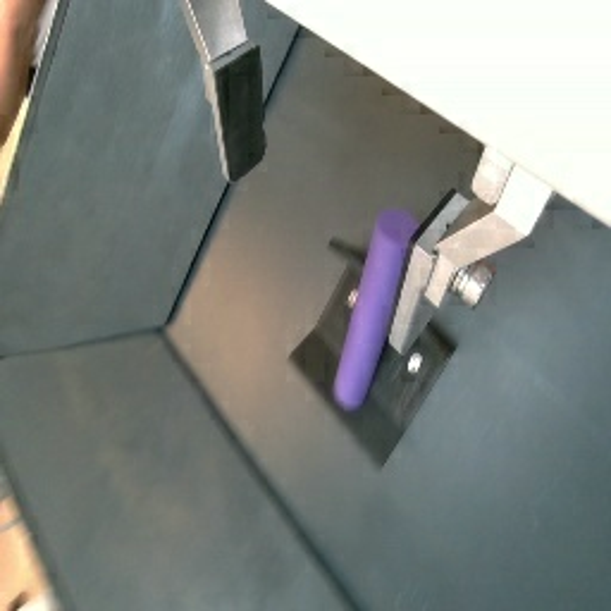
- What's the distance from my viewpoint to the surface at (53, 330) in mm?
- 474 mm
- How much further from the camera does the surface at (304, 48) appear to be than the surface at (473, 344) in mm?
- 73 mm
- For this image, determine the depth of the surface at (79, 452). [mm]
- 427 mm
